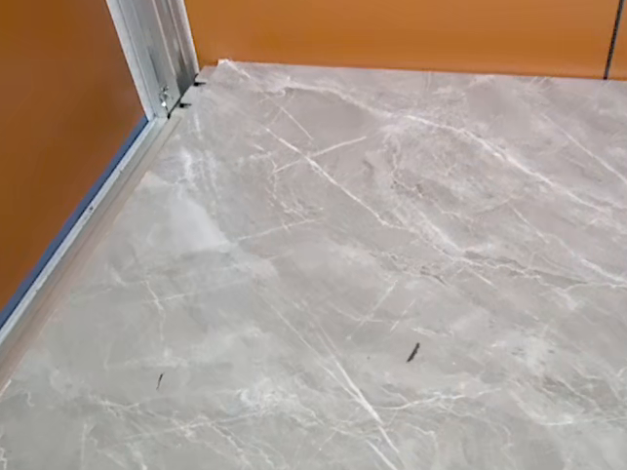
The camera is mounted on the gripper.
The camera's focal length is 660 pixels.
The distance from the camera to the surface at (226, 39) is 0.56 m.
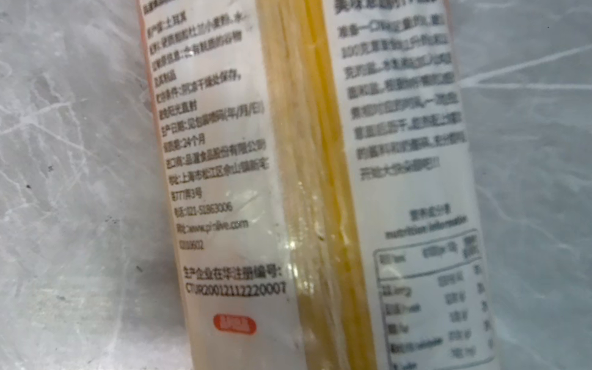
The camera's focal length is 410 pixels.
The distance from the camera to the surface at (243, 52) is 0.10 m.
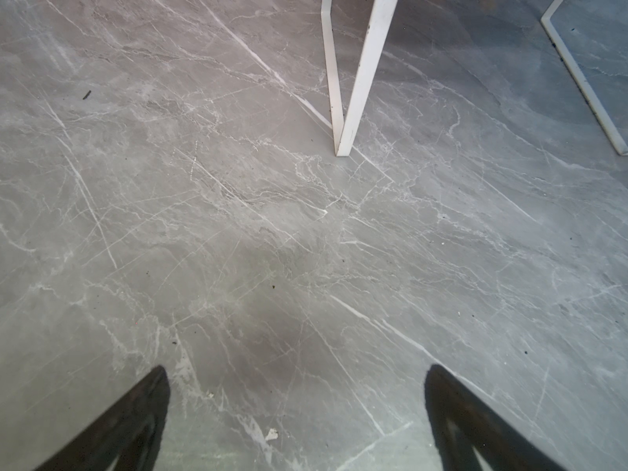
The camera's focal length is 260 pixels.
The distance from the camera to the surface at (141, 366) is 0.17 m.
